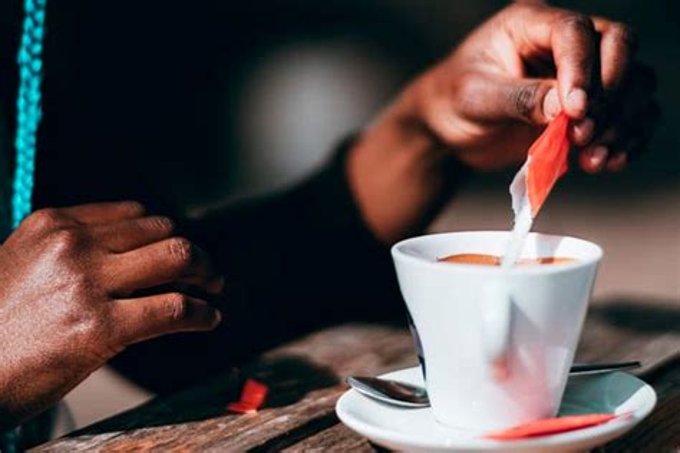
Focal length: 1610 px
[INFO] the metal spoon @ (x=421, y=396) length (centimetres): 12
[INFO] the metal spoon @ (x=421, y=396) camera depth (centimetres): 66
